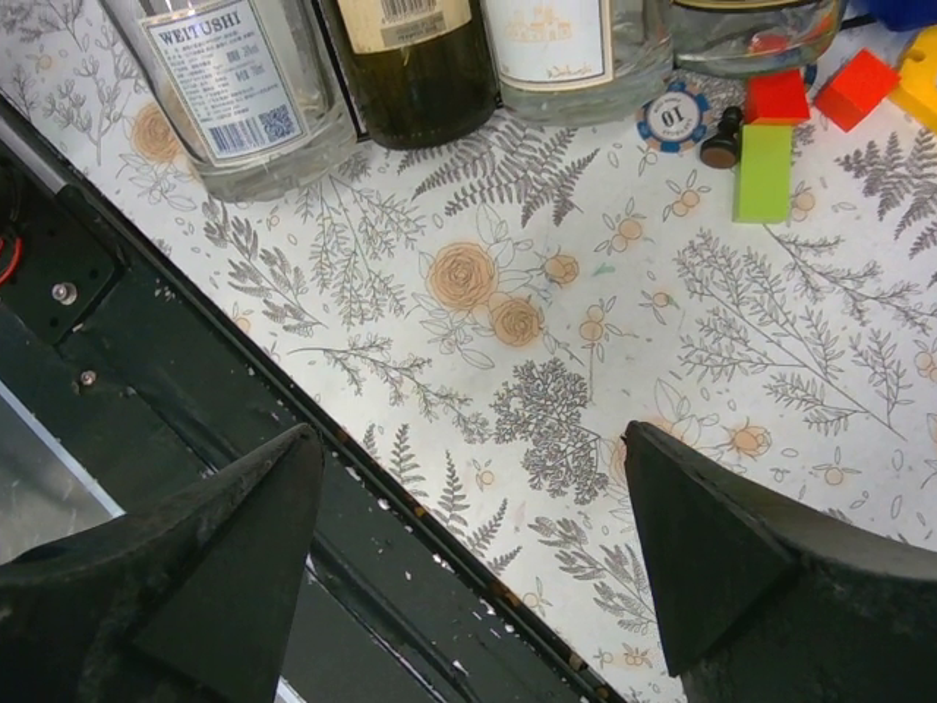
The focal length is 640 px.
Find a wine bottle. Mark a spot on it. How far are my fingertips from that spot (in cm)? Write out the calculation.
Where the fingertips would meet: pixel (472, 436), depth ≈ 14.9 cm
Wine bottle: pixel (412, 43), depth ≈ 28.7 cm
Forward = object depth − fingertip depth = 28.7 − 14.9 = 13.8 cm
Right of the fingertips ≈ -2.8 cm
Down from the fingertips ≈ -16.2 cm
Distance = √(forward² + right² + down²) = √(13.8² + (-2.8)² + (-16.2)²) = 21.5 cm
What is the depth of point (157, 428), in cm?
38.7
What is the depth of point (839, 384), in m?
0.339
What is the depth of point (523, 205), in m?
0.365
